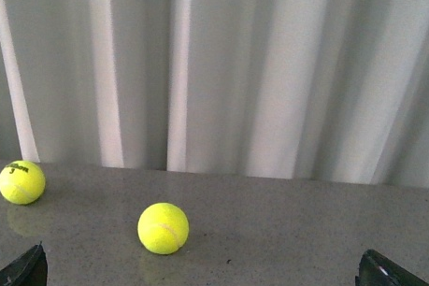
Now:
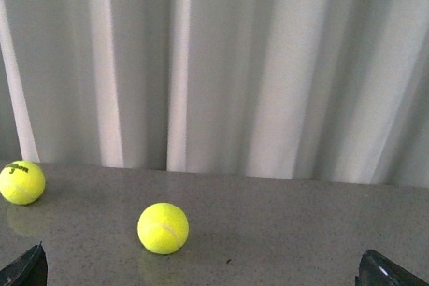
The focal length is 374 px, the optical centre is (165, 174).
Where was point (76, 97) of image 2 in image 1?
[76, 97]
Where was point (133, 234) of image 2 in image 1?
[133, 234]
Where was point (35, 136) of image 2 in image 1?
[35, 136]
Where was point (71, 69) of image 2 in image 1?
[71, 69]
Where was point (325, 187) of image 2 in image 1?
[325, 187]
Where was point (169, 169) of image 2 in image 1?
[169, 169]
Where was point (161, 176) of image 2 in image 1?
[161, 176]
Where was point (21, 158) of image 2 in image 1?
[22, 158]
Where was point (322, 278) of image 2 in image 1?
[322, 279]
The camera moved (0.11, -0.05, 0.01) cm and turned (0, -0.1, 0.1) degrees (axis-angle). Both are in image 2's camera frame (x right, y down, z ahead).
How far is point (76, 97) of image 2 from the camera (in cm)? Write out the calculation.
Same point in image 1: (76, 97)
Lens distortion: small
Corrected for the turn = (76, 97) rotated by (0, 0.1, -0.1) degrees = (77, 97)
Disparity in x = 77 - 76 = 1 px, too small to triangulate
Depth ≈ 68.4 cm
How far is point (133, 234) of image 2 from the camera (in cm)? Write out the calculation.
Same point in image 1: (133, 234)
Lens distortion: small
Corrected for the turn = (133, 234) rotated by (0, 0.1, -0.1) degrees = (134, 234)
Disparity in x = 134 - 133 = 1 px, too small to triangulate
Depth ≈ 53.6 cm
